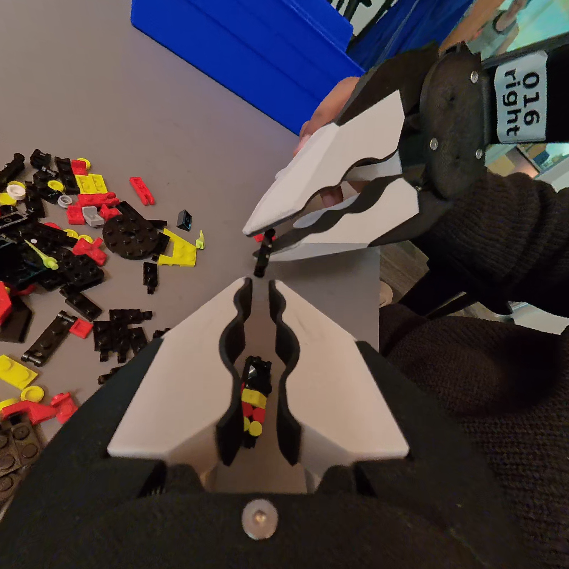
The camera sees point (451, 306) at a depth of 0.565 metres.
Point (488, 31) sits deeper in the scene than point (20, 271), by 3.584 metres.
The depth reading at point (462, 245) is 0.347 metres.
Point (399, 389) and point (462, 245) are 0.319 metres apart.
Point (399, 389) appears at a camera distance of 0.079 metres.
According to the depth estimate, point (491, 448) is 0.170 metres from the camera.
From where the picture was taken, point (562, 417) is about 0.173 metres away.
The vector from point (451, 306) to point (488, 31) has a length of 4.578 metres.
